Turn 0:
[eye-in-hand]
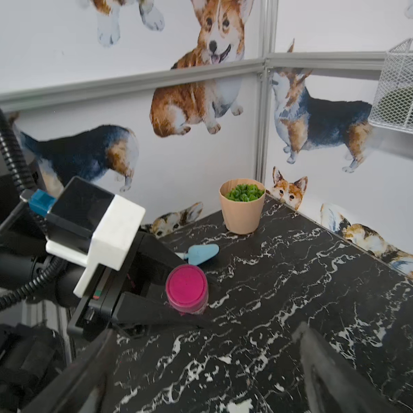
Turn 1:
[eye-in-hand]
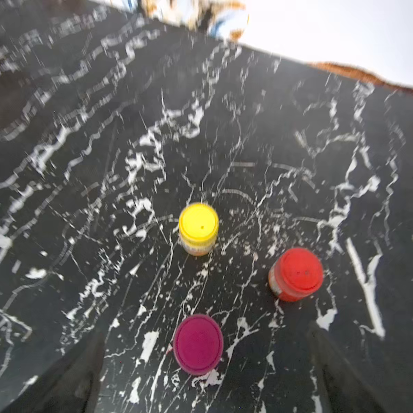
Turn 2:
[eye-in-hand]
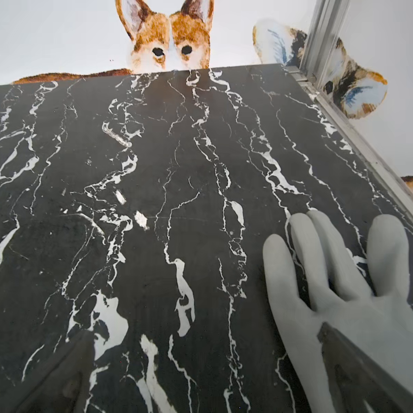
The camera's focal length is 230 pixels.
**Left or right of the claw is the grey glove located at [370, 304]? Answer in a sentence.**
Horizontally, the grey glove located at [370, 304] is offset from the gripper to the right.

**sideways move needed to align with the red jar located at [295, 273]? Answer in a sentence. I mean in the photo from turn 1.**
The lateral offset of the red jar located at [295, 273] from the gripper fingertips is 6.4 cm right.

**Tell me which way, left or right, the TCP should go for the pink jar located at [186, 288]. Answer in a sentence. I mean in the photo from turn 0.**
Horizontally, the pink jar located at [186, 288] is offset from the gripper to the left.

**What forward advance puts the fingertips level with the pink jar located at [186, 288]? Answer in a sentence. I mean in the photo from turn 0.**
In the gripper's forward direction, the gap from the tips to the pink jar located at [186, 288] measures 6.9 cm.

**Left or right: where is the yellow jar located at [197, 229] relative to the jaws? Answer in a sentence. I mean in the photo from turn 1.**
To line up with the yellow jar located at [197, 229], the gripper must shift left.

